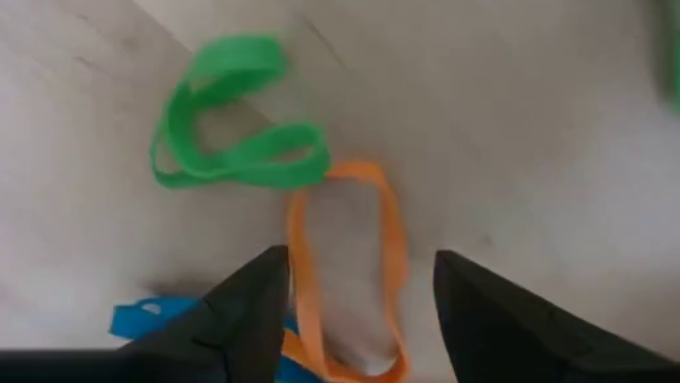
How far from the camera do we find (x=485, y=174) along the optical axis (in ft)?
0.320

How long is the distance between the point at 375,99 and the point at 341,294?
0.054 meters

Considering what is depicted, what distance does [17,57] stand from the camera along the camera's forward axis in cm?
8.8

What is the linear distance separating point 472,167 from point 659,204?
0.044 m

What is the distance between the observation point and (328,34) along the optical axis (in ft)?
0.276

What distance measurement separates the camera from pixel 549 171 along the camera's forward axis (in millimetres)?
97

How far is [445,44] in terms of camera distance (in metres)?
0.084

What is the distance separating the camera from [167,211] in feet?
0.346

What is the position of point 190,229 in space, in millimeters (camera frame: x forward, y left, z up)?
(108, 38, -10)

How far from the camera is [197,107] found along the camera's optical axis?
0.090m

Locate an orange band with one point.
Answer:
(350, 261)

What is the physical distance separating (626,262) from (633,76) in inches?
1.86

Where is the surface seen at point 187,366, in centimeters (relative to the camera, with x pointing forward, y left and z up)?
(4.2, 1.5, -1.8)

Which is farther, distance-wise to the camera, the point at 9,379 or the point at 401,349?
the point at 401,349

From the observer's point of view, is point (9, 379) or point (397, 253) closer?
point (9, 379)

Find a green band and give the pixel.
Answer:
(182, 120)

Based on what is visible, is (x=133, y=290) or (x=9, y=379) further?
(x=133, y=290)

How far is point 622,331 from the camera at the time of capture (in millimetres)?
118

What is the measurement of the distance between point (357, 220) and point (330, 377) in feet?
0.159
